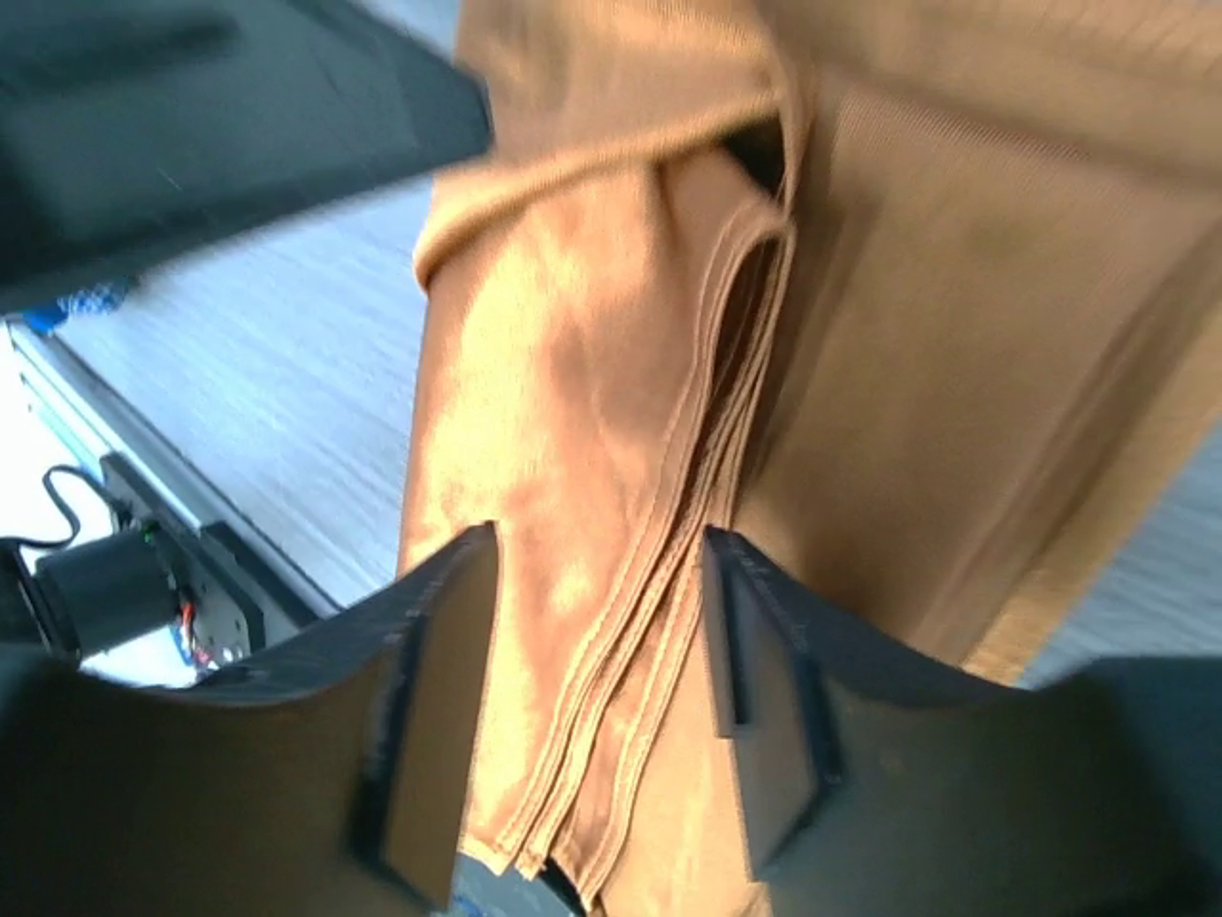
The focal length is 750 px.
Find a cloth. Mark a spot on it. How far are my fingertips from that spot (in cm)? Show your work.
Where the fingertips would meet: at (599, 548), depth ≈ 14.9 cm
Cloth: at (846, 281), depth ≈ 13.1 cm
Ahead = object depth - fingertip depth = 13.1 - 14.9 = -1.8 cm
Right of the fingertips ≈ 4.4 cm
Down from the fingertips ≈ -4.9 cm
Distance = √(ahead² + right² + down²) = √((-1.8)² + 4.4² + (-4.9)²) = 6.8 cm
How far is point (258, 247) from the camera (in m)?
0.276
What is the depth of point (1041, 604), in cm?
12.5
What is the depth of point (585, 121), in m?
0.131
